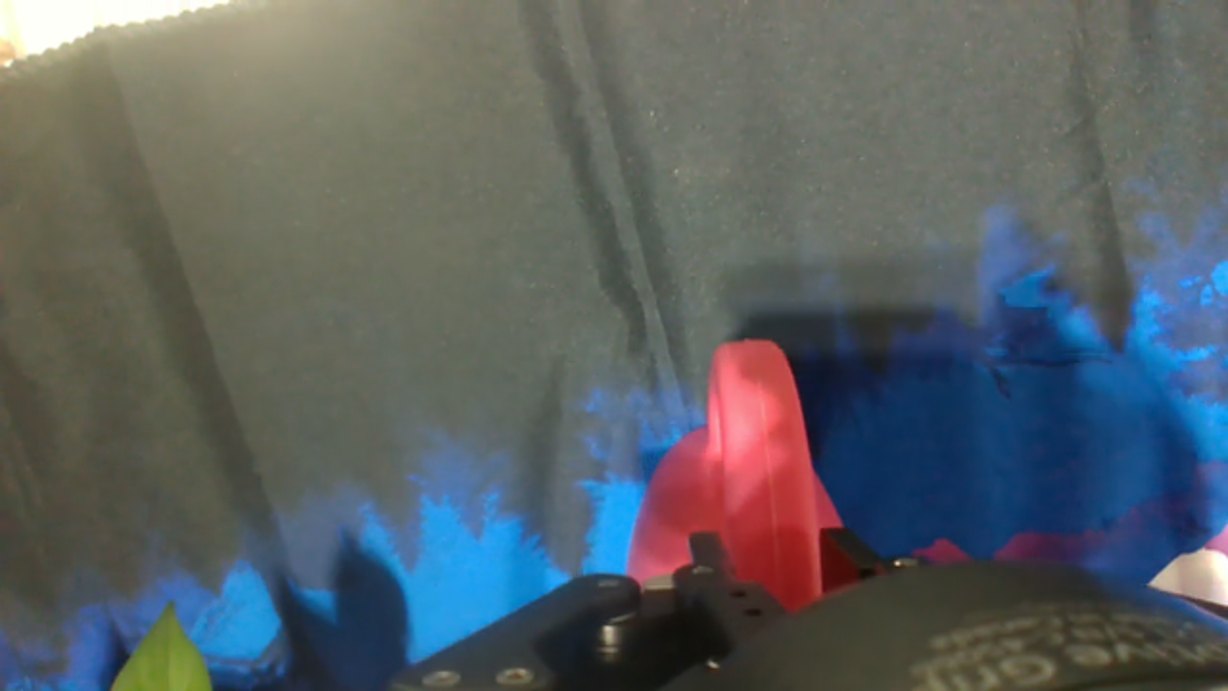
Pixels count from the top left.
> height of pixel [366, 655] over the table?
0.000 m
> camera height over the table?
0.414 m
